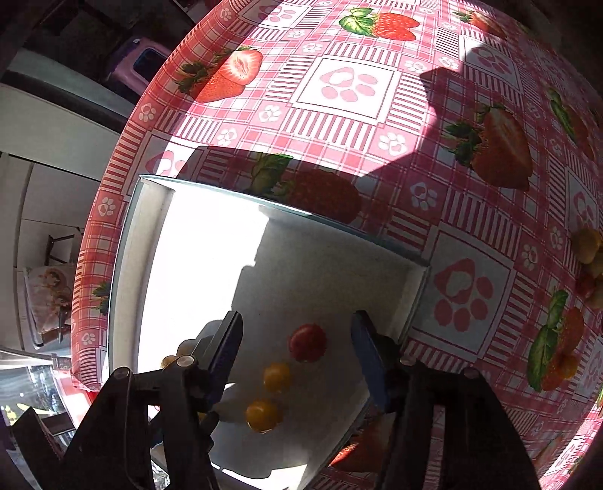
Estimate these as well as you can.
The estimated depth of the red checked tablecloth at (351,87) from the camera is 14.2 centimeters.
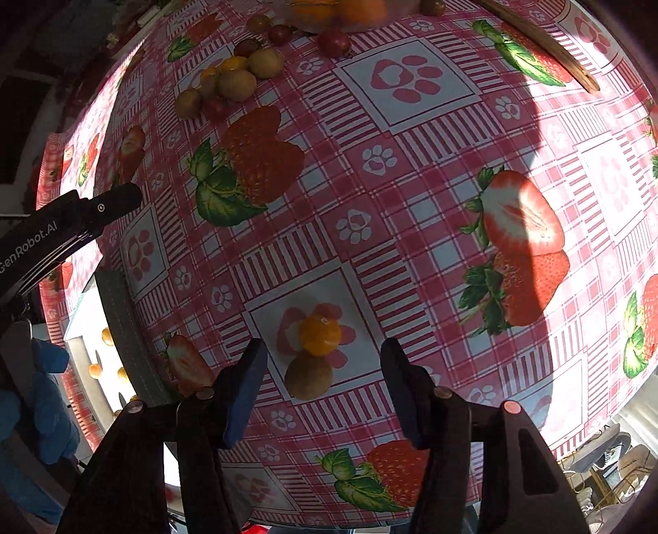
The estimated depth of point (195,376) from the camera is 17.4 centimeters.
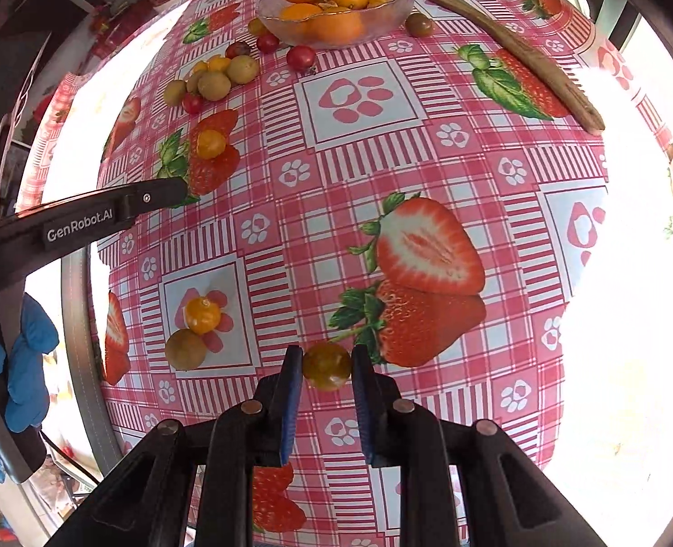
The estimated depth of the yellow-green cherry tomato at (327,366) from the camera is 11.2 centimeters.
